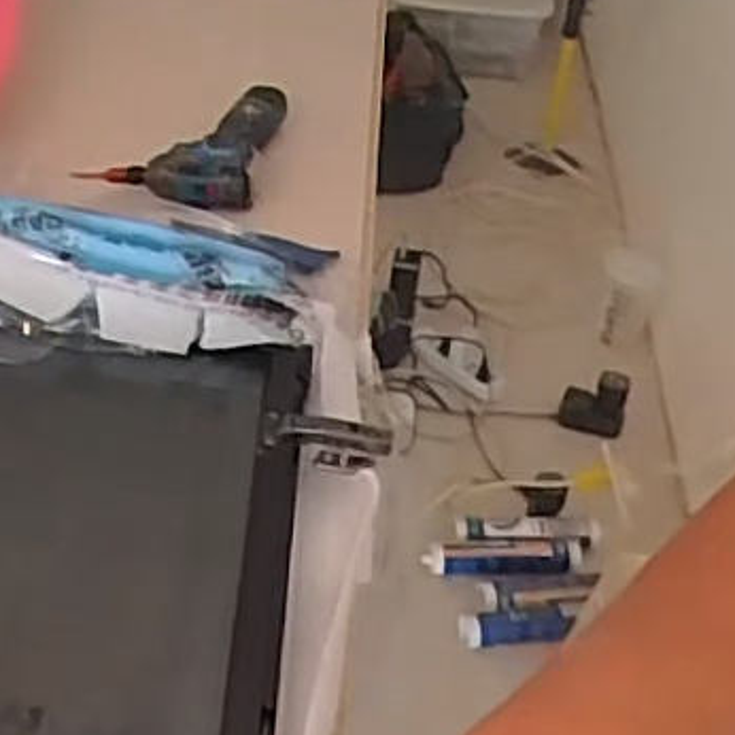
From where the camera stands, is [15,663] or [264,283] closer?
[15,663]

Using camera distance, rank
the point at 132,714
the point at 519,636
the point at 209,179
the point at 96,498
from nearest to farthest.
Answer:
the point at 132,714 → the point at 96,498 → the point at 209,179 → the point at 519,636

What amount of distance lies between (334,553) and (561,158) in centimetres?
209.0

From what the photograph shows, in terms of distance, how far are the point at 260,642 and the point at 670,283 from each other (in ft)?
5.085

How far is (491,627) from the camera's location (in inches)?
69.23

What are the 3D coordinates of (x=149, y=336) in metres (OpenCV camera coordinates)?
(-0.178, -0.025, 0.991)

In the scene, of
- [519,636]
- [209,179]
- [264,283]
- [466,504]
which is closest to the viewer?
[264,283]

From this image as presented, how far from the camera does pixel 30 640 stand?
31.77 inches

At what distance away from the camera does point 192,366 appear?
992 millimetres

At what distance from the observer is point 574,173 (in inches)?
111.11

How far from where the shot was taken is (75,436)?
965 mm

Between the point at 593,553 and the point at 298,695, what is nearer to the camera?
the point at 298,695

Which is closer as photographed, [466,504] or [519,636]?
[519,636]

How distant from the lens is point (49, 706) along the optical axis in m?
0.778

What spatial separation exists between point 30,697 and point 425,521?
118.8cm

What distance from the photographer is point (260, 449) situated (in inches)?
36.87

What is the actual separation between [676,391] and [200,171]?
1.188m

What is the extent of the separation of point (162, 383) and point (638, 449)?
1.258 meters

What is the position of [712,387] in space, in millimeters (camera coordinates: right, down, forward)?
(579, 31, 2171)

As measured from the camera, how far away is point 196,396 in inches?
38.83

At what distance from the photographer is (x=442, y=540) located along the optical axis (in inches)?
75.50

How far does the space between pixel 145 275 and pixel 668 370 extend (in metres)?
1.352

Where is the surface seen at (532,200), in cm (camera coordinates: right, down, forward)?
(35.3, -36.3, 270.6)
